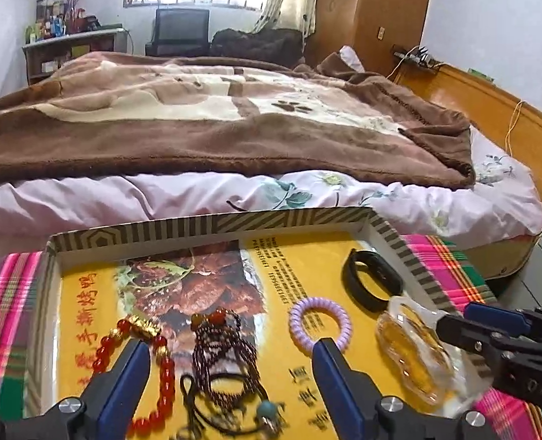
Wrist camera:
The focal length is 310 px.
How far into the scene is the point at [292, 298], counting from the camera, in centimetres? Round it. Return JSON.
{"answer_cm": 25}

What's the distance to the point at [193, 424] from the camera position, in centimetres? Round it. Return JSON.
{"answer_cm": 15}

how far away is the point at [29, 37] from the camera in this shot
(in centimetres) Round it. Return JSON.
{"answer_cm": 140}

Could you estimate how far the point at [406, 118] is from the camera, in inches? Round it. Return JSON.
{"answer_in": 49}

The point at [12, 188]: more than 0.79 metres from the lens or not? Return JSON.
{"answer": false}

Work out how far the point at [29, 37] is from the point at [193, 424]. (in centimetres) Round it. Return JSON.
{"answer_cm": 254}

